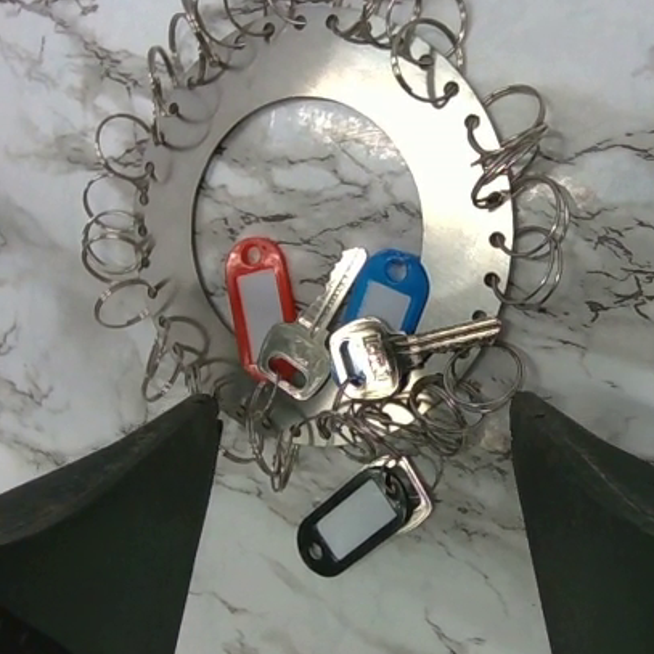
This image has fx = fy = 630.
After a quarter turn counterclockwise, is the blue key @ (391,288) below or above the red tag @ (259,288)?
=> above
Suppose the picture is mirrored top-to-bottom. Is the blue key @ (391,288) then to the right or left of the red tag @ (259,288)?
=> right
